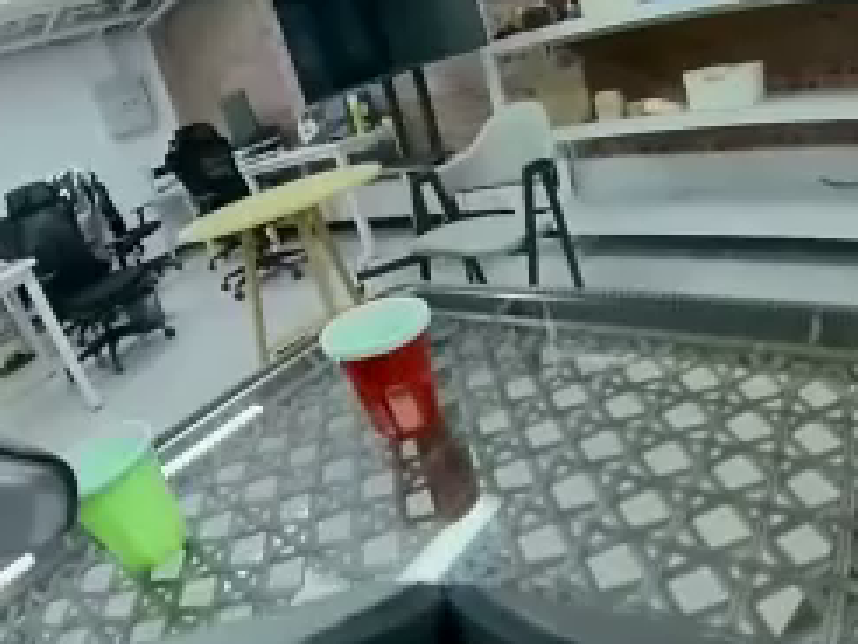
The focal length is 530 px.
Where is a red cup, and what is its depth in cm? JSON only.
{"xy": [376, 369], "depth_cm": 32.8}
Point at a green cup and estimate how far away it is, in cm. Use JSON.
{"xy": [127, 498], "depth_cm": 27.0}
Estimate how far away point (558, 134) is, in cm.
220.5
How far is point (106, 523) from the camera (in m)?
0.267
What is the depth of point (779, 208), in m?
1.960
